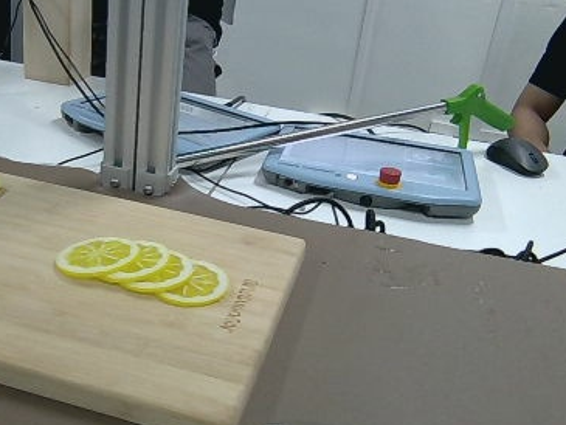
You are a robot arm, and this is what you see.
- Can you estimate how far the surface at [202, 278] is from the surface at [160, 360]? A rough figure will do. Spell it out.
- Ten centimetres
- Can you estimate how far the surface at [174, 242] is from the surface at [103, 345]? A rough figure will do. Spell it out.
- Fourteen centimetres
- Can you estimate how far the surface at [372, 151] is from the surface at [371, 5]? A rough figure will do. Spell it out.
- One hundred forty-eight centimetres
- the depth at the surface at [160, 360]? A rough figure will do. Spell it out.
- Forty-two centimetres
